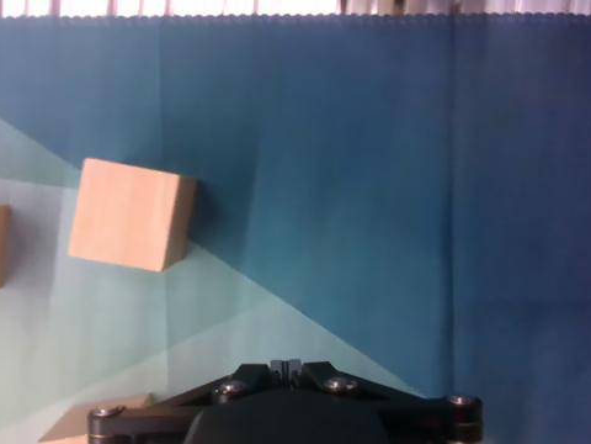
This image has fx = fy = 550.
What is the depth value of point (485, 369)? Report lengths in centimeters. Roughly is fine. Answer in JSON.
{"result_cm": 41}
Estimate depth: point (277, 144). Report lengths in centimeters. Roughly is fine. Answer in JSON.
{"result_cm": 39}
Could you work out the distance between point (224, 270) and point (296, 90)? Report lengths in centimeters. Roughly is fine. Answer in JSON.
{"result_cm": 14}
Find the depth of point (296, 90). Report lengths in centimeters. Roughly is fine. Answer in JSON.
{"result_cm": 39}
Guess how far point (26, 84) is from the lens. Report lengths in centimeters. Roughly is fine. Answer in JSON.
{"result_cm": 39}
I'm checking: point (430, 363) further than 19 cm from the camera? Answer in JSON.
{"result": true}
